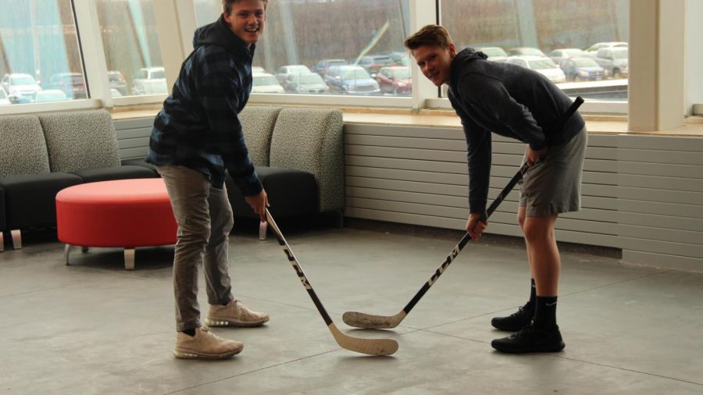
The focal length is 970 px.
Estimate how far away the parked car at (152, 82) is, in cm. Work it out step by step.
Opposite edges: (131, 88), (168, 88)
Actual span ~ 35.9 cm
Span in the image = 168 - 131 = 37 px
Depth = focal length * actual span / span in the image = 970 * 35.9 / 37 = 941.2 cm
